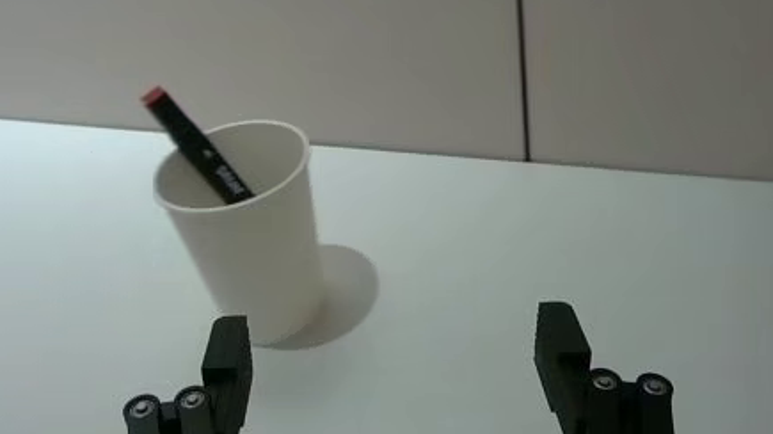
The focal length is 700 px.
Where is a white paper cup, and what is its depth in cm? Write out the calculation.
Location: (251, 241)
Opposite edges: (195, 264), (311, 198)
Span in pixels = √((311 − 195)² + (264 − 198)²) = 133 px
Actual span ≈ 7.3 cm
Distance from the camera = focal length × actual span ÷ span in pixels = 700 × 7.3 ÷ 133 = 38.4 cm
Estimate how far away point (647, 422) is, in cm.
14.6
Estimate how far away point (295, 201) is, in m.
0.38
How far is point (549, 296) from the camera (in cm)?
42.1
